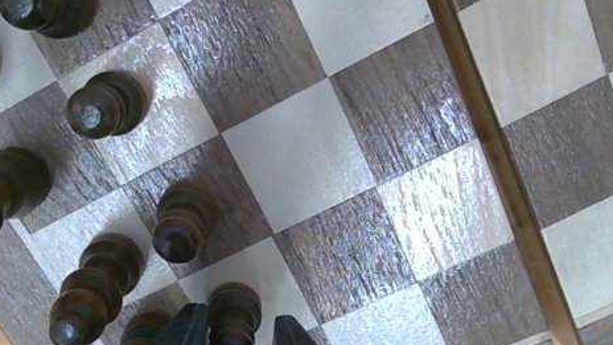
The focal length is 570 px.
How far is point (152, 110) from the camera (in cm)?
14.4
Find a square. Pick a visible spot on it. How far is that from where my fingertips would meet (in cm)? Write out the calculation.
Where the fingertips would meet: pixel (237, 324), depth ~ 14.9 cm
Square: pixel (293, 147), depth ~ 14.6 cm
Forward = object depth - fingertip depth = 14.6 - 14.9 = -0.3 cm
Right of the fingertips ~ 1.5 cm
Down from the fingertips ~ -4.5 cm
Straight-line distance = sqrt(forward**2 + right**2 + down**2) = sqrt((-0.3)**2 + 1.5**2 + (-4.5)**2) = 4.8 cm
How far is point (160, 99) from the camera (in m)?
0.14
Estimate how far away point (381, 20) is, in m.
0.14
